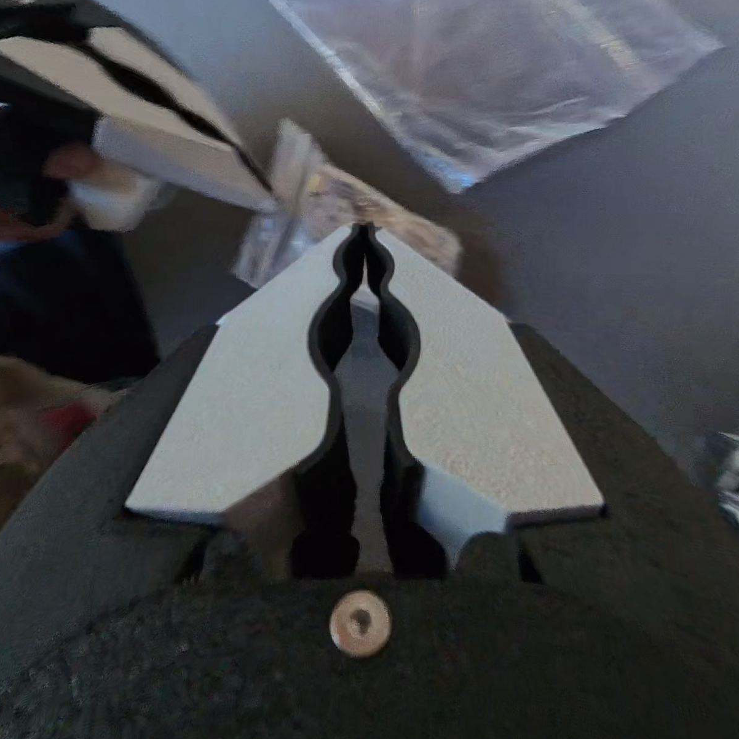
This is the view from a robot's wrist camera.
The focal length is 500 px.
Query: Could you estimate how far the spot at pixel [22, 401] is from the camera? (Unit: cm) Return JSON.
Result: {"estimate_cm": 27}
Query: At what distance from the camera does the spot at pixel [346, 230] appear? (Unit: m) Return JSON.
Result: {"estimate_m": 0.12}
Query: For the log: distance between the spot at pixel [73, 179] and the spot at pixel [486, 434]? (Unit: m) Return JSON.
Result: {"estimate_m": 0.18}
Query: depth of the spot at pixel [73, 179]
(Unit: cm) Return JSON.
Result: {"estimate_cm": 18}
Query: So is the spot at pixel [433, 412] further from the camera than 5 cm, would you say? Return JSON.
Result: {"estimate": true}
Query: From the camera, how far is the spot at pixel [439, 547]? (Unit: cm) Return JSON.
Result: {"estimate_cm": 22}
